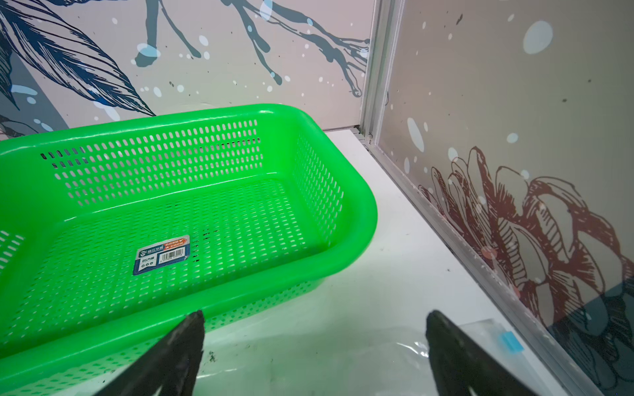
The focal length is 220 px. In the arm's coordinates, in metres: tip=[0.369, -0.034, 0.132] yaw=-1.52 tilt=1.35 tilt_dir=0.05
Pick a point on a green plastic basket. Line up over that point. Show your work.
Green plastic basket: at (238, 179)
Spot straight below the gripper: (316, 395)
Gap right in the picture ~ -0.120 m
Gap up in the picture ~ 0.237 m
Picture right, in the arm's axes = (cos(yaw), sin(yaw)) = (cos(-1.52), sin(-1.52)) = (0.051, -0.999)
Picture up, in the arm's axes = (-sin(yaw), cos(yaw)) = (0.999, 0.051)
Move = gap right * picture right + gap up * picture up = -0.120 * (0.051, -0.999) + 0.237 * (0.999, 0.051) = (0.231, 0.132) m
Goal = tip + move = (0.369, -0.034) + (0.231, 0.132) = (0.600, 0.098) m
Distance to move = sqrt(0.231**2 + 0.132**2) = 0.266 m
Lined up before the move (within 0.02 m)? 0.266 >= 0.02, so no
